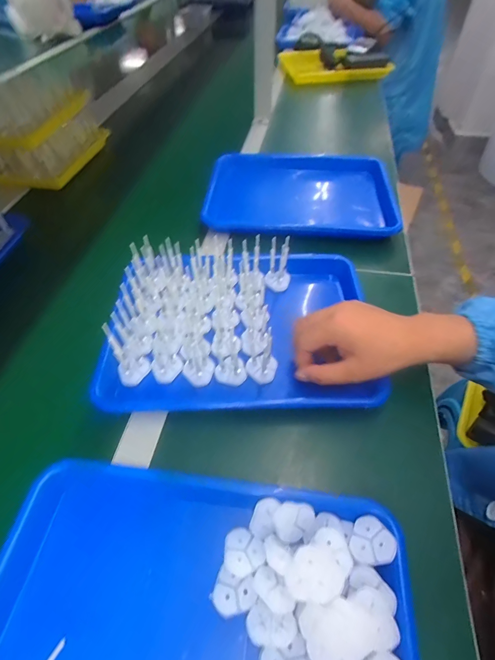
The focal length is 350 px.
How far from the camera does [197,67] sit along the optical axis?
68.91 inches

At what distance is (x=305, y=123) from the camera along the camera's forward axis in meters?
1.31

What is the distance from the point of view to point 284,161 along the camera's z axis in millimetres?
709

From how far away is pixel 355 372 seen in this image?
364mm

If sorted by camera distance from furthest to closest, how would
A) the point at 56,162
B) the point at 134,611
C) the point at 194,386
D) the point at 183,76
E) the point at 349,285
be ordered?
the point at 183,76
the point at 56,162
the point at 349,285
the point at 194,386
the point at 134,611

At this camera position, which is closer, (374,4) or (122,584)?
(122,584)

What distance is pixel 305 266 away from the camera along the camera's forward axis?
0.53m

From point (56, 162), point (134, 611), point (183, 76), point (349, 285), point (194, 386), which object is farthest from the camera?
point (183, 76)

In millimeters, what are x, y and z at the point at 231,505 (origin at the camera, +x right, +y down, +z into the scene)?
(-15, 165, 329)

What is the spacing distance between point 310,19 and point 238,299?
4.833ft

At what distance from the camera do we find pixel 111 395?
392mm

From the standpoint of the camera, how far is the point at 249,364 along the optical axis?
0.42 metres

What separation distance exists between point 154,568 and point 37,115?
0.78m

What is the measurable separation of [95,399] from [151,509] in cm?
12.9

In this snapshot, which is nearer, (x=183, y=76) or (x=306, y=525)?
(x=306, y=525)

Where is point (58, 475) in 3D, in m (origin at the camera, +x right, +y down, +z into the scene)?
(-0.176, 0.136, 0.325)

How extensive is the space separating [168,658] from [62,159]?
0.82 metres

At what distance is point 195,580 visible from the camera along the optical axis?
30.1cm

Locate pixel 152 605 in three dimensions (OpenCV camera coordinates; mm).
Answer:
(-80, 231, 292)

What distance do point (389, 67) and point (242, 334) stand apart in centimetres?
106.3

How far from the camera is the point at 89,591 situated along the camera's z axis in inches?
11.54

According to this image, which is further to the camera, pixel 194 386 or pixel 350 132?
pixel 350 132

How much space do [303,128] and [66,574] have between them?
1469 millimetres
